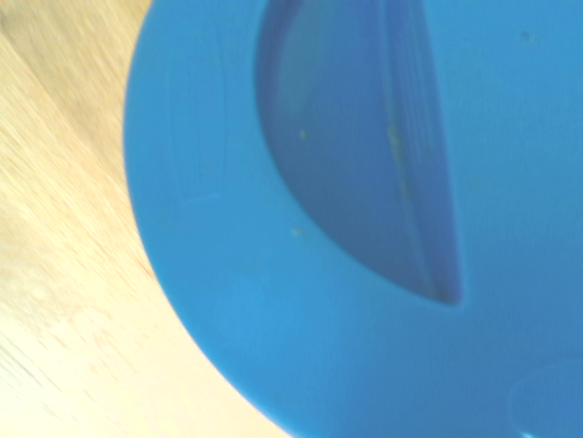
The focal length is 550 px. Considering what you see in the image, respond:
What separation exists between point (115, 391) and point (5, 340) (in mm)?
83

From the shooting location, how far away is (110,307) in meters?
0.361

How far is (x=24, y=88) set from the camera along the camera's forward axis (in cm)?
28.4

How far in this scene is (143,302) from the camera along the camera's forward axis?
36.5 cm

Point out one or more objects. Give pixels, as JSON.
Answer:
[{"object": "blue lid", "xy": [365, 220]}]

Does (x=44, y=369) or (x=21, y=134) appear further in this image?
(x=44, y=369)

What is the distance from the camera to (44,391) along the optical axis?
38.6cm

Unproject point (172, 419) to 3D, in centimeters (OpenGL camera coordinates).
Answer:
(-9.2, -15.7, -42.5)

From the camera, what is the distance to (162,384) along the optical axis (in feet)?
1.327

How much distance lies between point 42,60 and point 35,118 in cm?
3.2

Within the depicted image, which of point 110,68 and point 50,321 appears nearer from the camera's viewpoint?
point 110,68

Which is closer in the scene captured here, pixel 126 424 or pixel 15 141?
pixel 15 141

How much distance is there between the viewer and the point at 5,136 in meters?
0.294

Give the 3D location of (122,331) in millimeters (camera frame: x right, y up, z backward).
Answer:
(-114, -79, -373)

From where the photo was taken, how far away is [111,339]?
0.374m

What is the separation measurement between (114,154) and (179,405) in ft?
0.686

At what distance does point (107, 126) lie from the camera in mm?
301

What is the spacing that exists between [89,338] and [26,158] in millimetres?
132
